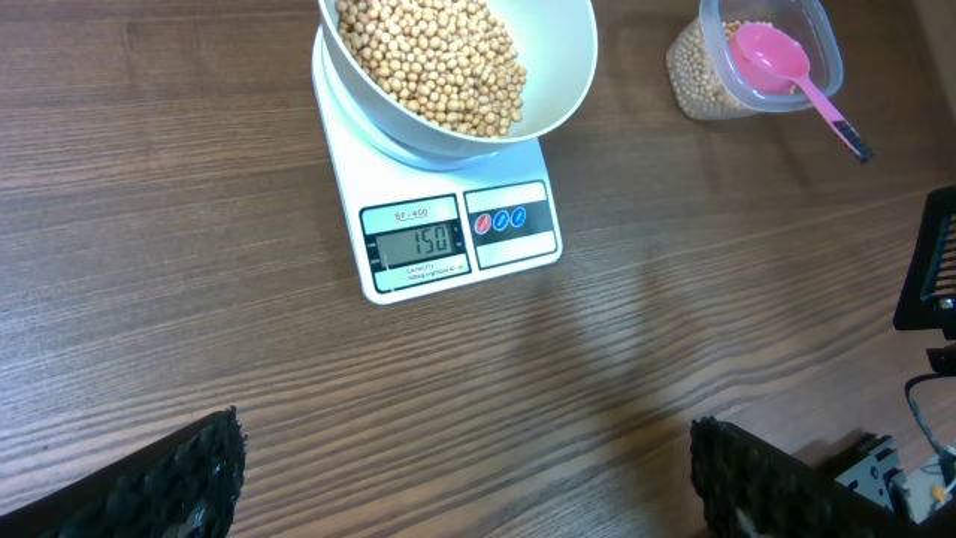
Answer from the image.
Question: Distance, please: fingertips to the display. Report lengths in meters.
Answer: 0.231 m.

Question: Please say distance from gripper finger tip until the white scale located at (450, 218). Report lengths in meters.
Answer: 0.241 m.

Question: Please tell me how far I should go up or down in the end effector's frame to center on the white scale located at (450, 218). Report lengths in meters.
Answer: 0.041 m down.

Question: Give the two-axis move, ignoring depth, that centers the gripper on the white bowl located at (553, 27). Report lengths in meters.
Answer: 0.048 m right, 0.076 m up.

